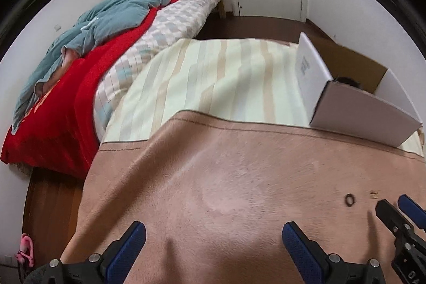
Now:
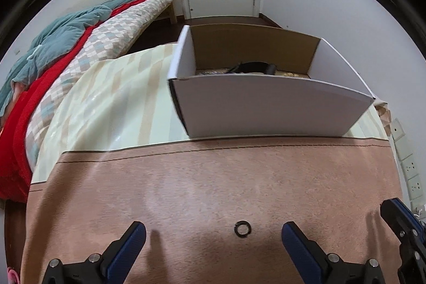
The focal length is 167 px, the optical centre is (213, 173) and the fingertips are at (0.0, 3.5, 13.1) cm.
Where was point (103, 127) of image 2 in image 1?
[228, 97]
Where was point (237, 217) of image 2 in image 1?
[346, 191]
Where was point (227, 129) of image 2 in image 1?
[338, 126]
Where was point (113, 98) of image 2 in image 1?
[238, 73]
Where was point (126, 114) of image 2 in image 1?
[248, 92]
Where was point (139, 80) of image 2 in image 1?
[257, 65]
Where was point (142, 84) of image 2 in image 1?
[260, 69]
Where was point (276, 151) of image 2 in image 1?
[363, 149]
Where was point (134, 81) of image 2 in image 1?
[252, 64]
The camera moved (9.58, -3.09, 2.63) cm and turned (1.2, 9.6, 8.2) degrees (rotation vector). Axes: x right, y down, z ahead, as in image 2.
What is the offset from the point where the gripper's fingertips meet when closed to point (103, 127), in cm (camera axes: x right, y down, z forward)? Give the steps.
Match in image 1: (228, 97)
Lens distortion: too large to triangulate
Depth by eye ≈ 14.9 cm
Right of the camera ≈ -12.1 cm
Down from the camera ≈ -5.1 cm
From the fingertips = (right, down, depth) − fingertips = (-12.1, -5.1, 14.9) − (0.0, 3.5, 13.1) = (-12.1, -8.6, 1.8) cm
Would the fingertips close on that exact spot? no
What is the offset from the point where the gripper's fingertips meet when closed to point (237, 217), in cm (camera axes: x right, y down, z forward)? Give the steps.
Match in image 1: (346, 191)
Lens distortion: too large to triangulate
Depth by eye ≈ 12.6 cm
Right of the camera = (x − centre x) × depth / focal length = (237 − 213) × 12.6 / 167 = 1.8 cm
Down from the camera = (y − centre y) × depth / focal length = (217 − 173) × 12.6 / 167 = 3.3 cm
From the fingertips = (right, down, depth) − fingertips = (1.8, 3.3, 12.6) − (0.0, 3.5, 13.1) = (1.8, -0.2, -0.5) cm
Would the fingertips close on that exact spot? yes
